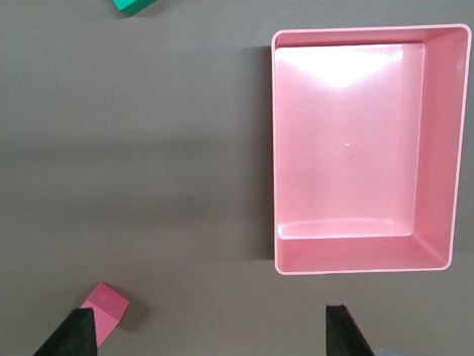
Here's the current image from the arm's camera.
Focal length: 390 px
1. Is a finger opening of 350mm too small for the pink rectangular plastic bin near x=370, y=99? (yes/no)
no
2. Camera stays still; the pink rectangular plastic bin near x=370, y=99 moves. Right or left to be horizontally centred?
left
